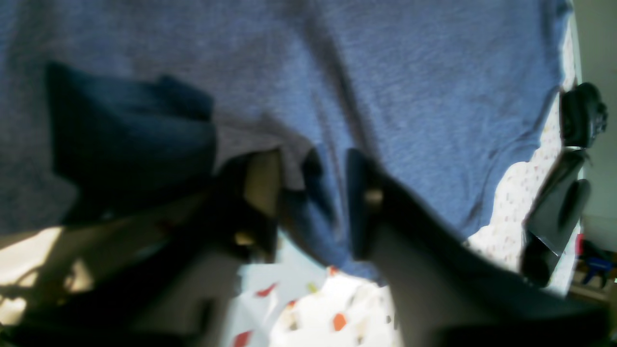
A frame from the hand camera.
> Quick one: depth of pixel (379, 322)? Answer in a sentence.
I'd say 15.4 cm.
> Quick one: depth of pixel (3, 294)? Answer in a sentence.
I'd say 6.1 cm.
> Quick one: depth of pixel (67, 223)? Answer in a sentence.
I'd say 6.6 cm.
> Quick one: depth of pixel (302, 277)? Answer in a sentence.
I'd say 11.2 cm.
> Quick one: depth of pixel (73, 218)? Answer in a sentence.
I'd say 6.7 cm.
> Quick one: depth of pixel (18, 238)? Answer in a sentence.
I'd say 6.1 cm.
